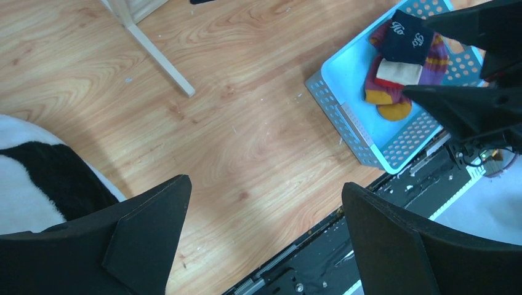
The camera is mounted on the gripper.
the light blue basket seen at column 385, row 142 horizontal side vs hand ... Right
forward end effector travel left to the light blue basket ... 26.1cm
